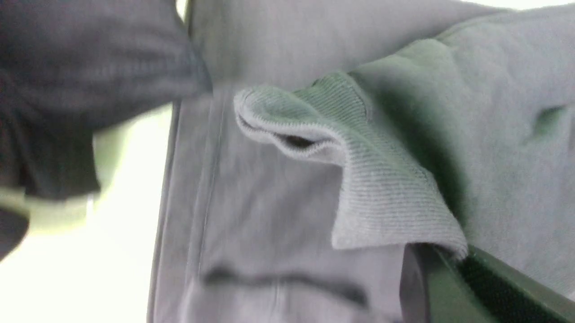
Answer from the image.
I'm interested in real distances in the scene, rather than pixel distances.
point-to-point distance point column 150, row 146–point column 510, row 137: 7.4 in
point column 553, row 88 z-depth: 8.9 in
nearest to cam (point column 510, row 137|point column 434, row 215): point column 434, row 215
